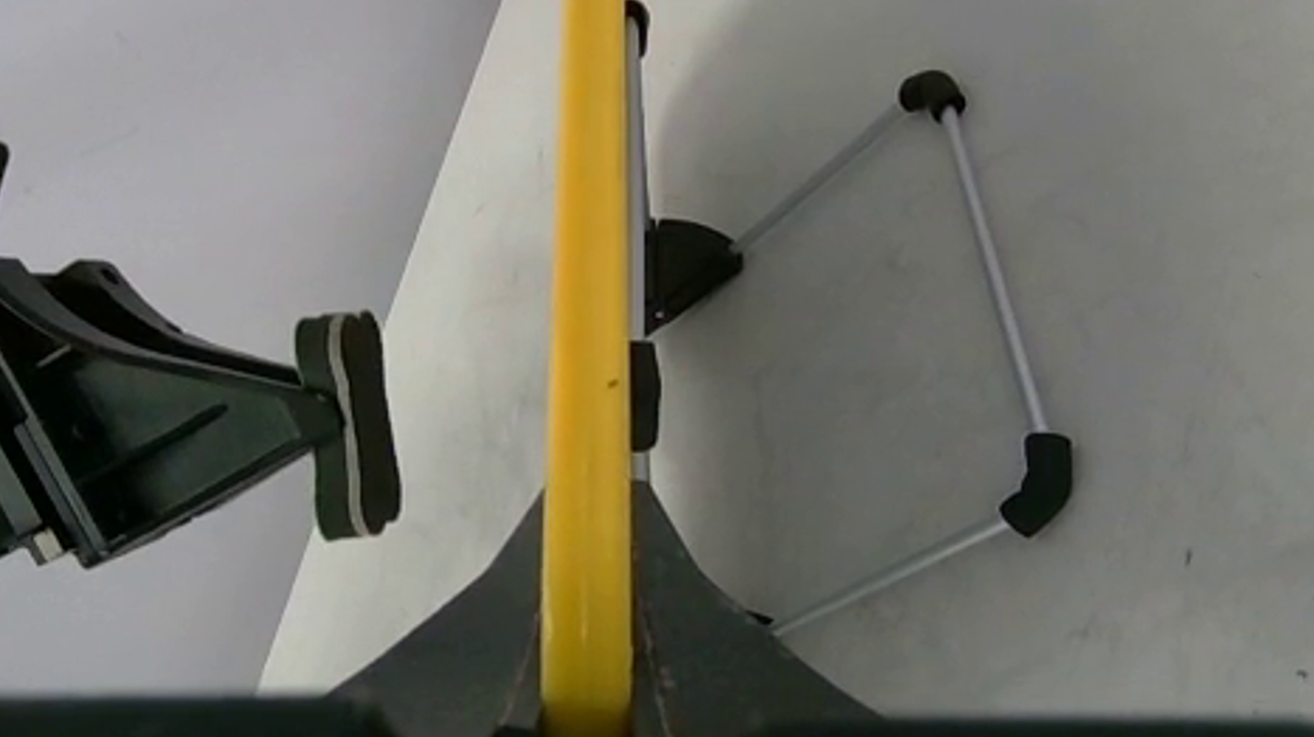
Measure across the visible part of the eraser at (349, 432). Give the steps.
Actual size ≈ 7.0 cm
Edge pixels: (335, 313), (362, 536)
Size in the image = √((362 - 335)² + (536 - 313)²) = 225 px
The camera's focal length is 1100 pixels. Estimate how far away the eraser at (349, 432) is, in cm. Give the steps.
Depth = focal length × actual size / size in the image = 1100 × 7.0 / 225 = 34.2 cm
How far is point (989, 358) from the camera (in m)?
0.29
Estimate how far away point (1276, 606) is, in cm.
21.3
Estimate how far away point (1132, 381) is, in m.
0.26
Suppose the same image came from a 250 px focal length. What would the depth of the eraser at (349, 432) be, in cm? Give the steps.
Depth = focal length × actual size / size in the image = 250 × 7.0 / 225 = 7.8 cm
